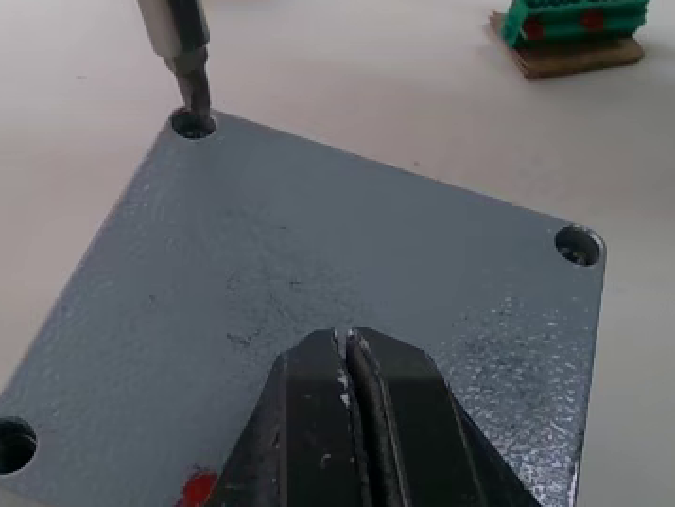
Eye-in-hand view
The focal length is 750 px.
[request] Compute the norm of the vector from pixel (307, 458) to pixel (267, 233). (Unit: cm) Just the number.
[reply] 5.6
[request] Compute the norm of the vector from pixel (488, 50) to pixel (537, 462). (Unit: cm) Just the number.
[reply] 18.2
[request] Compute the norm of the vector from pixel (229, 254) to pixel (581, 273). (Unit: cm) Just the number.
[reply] 5.7
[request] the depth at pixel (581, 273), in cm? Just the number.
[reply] 12.4
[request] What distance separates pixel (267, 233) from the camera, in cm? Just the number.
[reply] 11.8
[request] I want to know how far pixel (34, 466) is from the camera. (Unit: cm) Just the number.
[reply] 9.1
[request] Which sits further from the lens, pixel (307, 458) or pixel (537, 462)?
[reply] pixel (537, 462)
